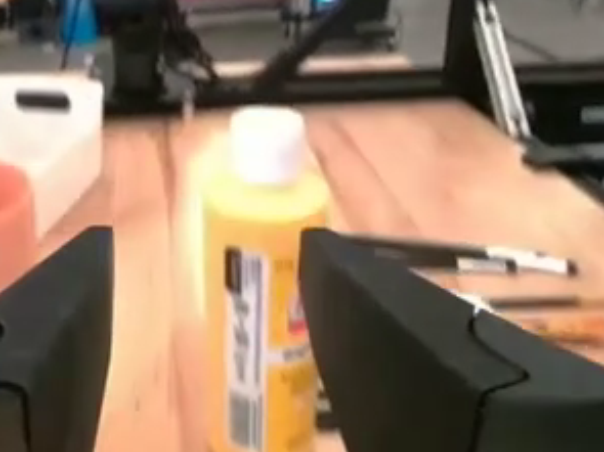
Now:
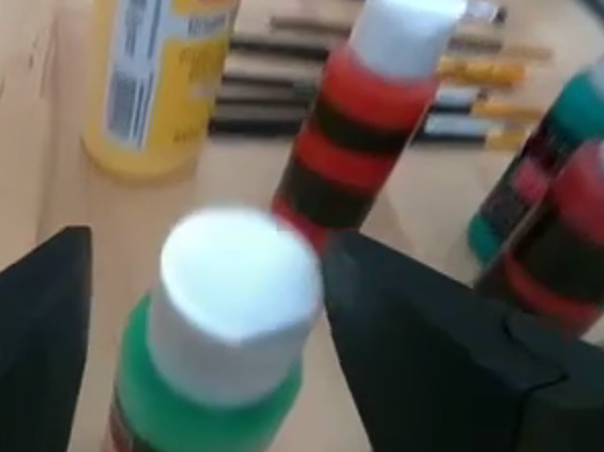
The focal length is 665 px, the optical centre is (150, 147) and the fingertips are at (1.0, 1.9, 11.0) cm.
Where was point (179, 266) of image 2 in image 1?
out of view
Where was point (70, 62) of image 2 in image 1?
[190, 373]
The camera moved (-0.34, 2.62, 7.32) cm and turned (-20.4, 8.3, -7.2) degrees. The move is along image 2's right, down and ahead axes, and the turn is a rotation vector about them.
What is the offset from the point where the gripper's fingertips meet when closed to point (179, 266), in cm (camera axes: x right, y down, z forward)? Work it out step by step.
Same point in image 1: out of view, so can't triangulate
Depth ≈ 10.6 cm
Right of the camera = (x - centre x) · depth / focal length = (179 - 150) · 10.6 / 665 = 0.5 cm
Down from the camera = (y - centre y) · depth / focal length = (266 - 147) · 10.6 / 665 = 1.9 cm
From the fingertips = (right, down, depth) - fingertips = (0.5, 1.9, 10.6) - (1.0, 1.9, 11.0) = (-0.5, 0.0, -0.4) cm
Is that point where the fingertips would close? yes
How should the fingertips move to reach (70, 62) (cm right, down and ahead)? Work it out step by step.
Same point in image 1: (190, 373)
Lens distortion: small
Without the rotation = (190, 373) rotated by (20.4, -8.3, 7.2) degrees = (80, 126)
Parallax in y = 126 - 62 = 64 px
Pixels from centre = 126 - 147 = -21 px
Depth = (focal length · move down - pixels from centre · move ahead) / parallax = (665 · 2.62 - (-21) · 7.32) / 64 = (1742.3 - (-153.72)) / 64 = 1896.02 / 64 = 29.6 cm
Right of the camera = (x - centre x) · depth / focal length = (70 - 150) · 29.6 / 665 = -3.6 cm
Down from the camera = (y - centre y) · depth / focal length = (62 - 147) · 29.6 / 665 = -3.8 cm
From the fingertips = (right, down, depth) - fingertips = (-3.6, -3.8, 29.6) - (1.0, 1.9, 11.0) = (-4.6, -5.7, 18.6) cm
Is that point where the fingertips would close? no
